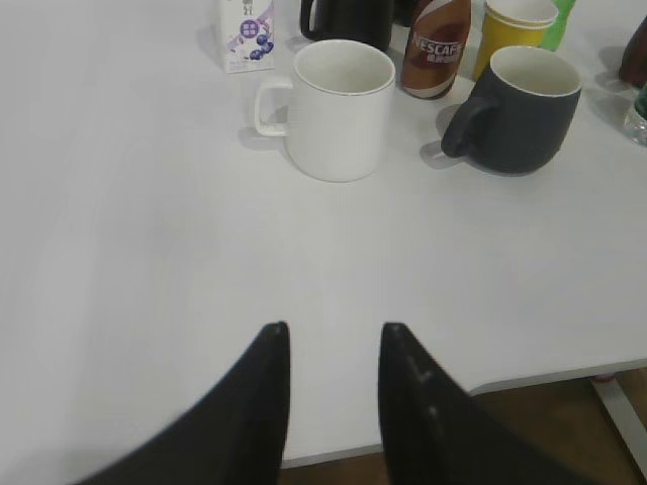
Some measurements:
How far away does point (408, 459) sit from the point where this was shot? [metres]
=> 0.088 metres
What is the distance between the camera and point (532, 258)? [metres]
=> 0.383 metres
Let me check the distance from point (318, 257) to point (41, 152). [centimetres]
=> 25.5 centimetres
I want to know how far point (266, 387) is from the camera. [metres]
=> 0.087 metres
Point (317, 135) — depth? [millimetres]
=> 396 millimetres
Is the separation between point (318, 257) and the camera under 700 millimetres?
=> Yes
